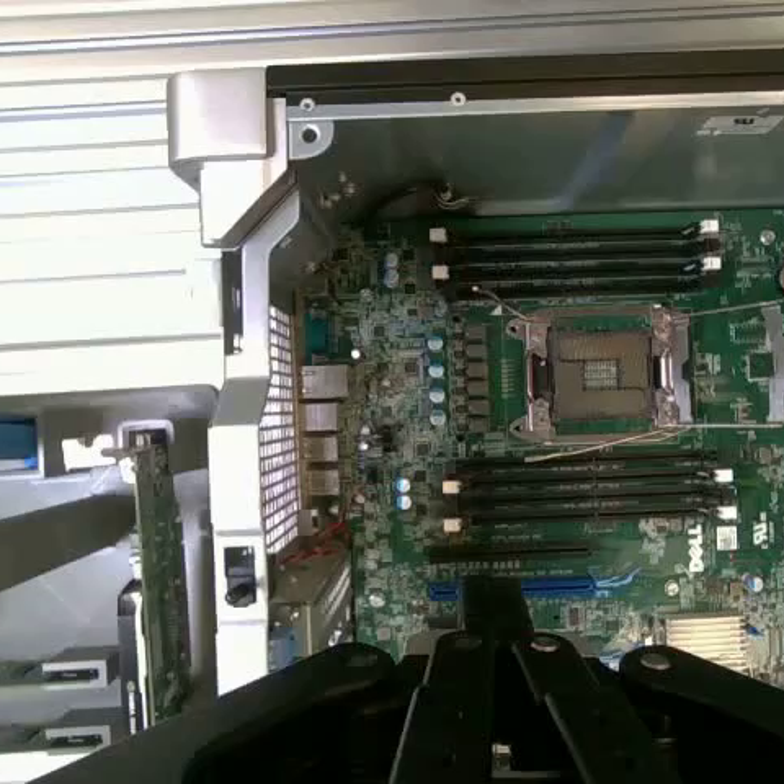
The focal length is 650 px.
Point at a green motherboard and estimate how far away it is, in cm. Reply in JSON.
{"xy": [701, 564], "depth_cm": 35.7}
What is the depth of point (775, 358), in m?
0.357
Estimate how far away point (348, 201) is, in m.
0.319
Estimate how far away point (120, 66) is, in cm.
38.6
